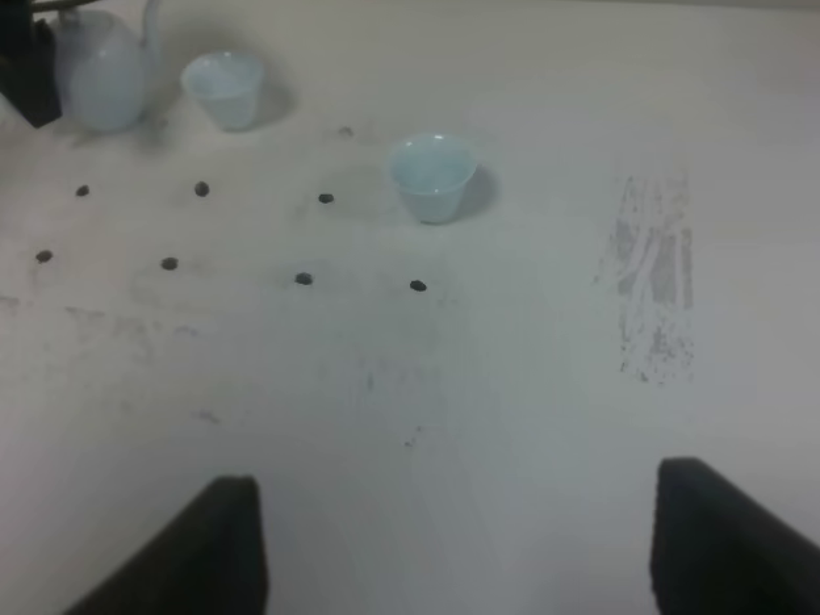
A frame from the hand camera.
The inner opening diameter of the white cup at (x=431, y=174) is 5 centimeters.
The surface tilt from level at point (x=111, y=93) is 82°.
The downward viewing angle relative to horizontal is 49°.
